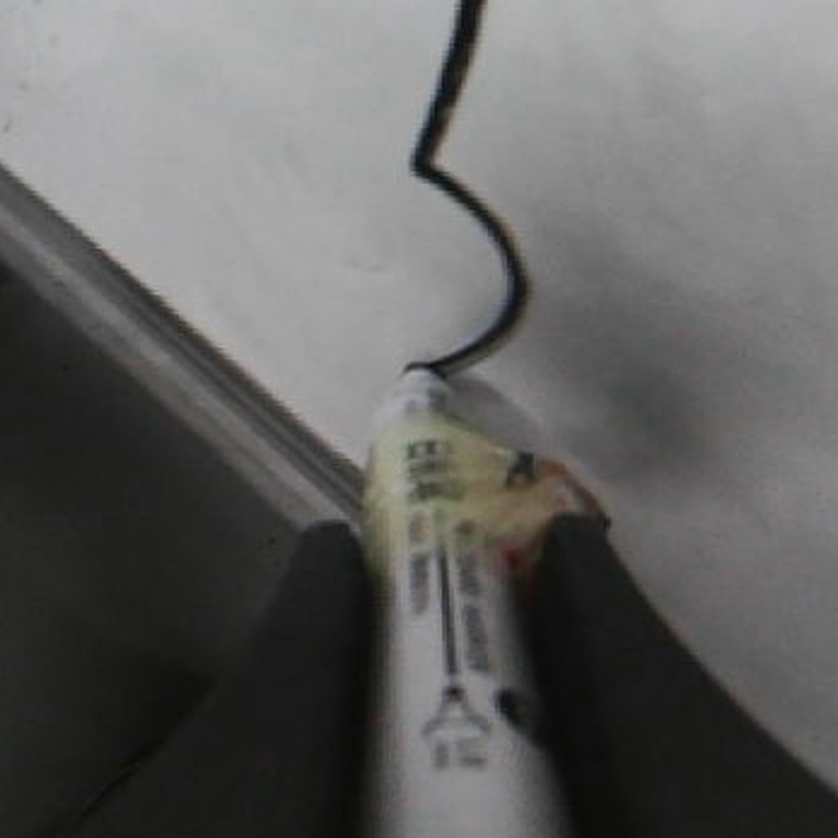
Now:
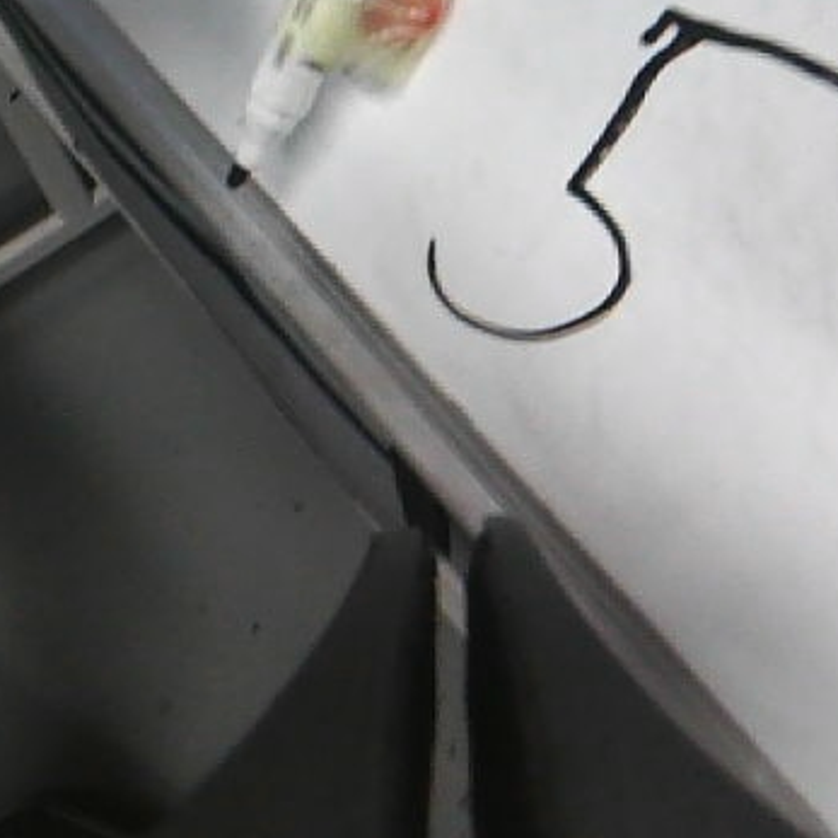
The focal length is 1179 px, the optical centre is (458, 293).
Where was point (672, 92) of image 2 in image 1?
[519, 15]
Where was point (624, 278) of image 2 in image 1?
[519, 283]
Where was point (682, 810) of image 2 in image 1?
on the gripper
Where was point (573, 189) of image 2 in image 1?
[420, 170]
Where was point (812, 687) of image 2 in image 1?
out of view
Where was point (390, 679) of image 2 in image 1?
on the gripper
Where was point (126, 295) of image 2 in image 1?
hidden
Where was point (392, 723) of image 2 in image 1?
on the gripper
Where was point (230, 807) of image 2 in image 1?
on the gripper
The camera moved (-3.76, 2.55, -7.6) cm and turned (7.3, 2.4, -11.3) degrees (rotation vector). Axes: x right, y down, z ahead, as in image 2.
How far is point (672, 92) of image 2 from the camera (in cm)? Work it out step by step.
Same point in image 1: (519, 15)
Lens distortion: small
With the camera's turn undone = (519, 15) rotated by (-7.3, -2.4, 11.3) degrees = (507, 181)
Parallax in x = 507 - 672 = -165 px
Pixels from centre = 507 - 458 = 49 px
Depth = (focal length * move right - pixels from centre * move ahead) / parallax = (1179 * (-3.76) - 49 * (-7.6)) / (-165) = (-4433.04 - (-372.4)) / (-165) = -4060.64 / (-165) = 24.6 cm
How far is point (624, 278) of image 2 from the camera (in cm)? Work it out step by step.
Same point in image 1: (519, 283)
Lens distortion: small
With the camera's turn undone = (519, 283) rotated by (-7.3, -2.4, 11.3) degrees = (456, 440)
Parallax in x = 456 - 624 = -168 px
Pixels from centre = 456 - 458 = -2 px
Depth = (focal length * move right - pixels from centre * move ahead) / parallax = (1179 * (-3.76) - (-2) * (-7.6)) / (-168) = (-4433.04 - 15.2) / (-168) = -4448.24 / (-168) = 26.5 cm
